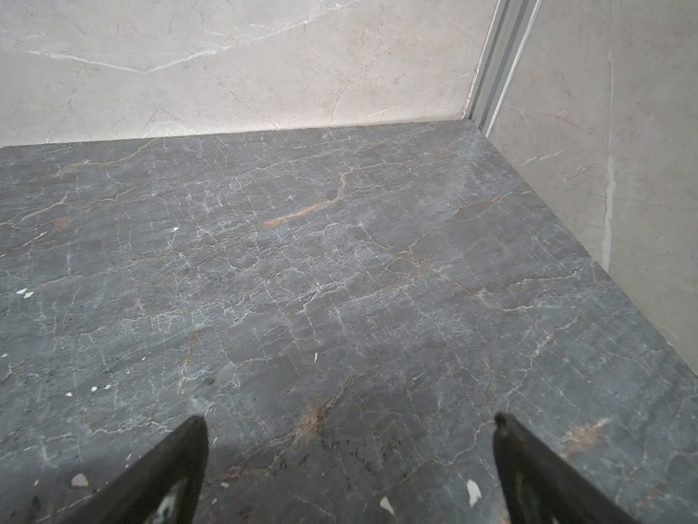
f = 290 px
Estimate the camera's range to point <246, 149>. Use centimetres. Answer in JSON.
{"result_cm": 35.6}
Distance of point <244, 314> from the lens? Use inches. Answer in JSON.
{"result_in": 8.7}
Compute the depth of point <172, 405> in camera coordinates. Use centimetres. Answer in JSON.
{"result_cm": 18.1}
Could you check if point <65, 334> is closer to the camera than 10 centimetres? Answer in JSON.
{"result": false}
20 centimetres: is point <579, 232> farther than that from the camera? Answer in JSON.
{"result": true}
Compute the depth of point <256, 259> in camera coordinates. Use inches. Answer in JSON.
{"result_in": 10.0}
